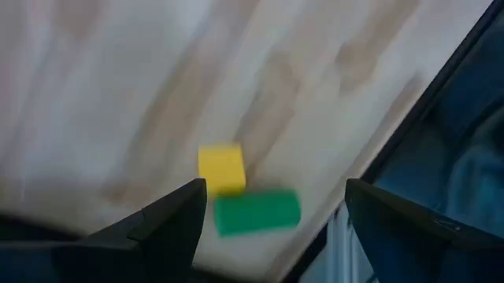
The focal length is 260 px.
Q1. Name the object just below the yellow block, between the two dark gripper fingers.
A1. It is a green block.

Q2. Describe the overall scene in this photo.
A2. A blurry view from above shows a pale surface with brownish streaks, with a small yellow block and a green block lying close together on it. Dark gripper fingers reach in from the bottom edge, and there is a dark blue area along the right side.

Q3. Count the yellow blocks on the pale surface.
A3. There is one yellow block.

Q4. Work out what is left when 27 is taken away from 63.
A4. Taking 27 away from 63 leaves 36.

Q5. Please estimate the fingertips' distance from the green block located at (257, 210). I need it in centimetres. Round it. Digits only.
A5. 8

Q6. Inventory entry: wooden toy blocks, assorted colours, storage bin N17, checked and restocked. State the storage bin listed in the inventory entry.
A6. Bin N17

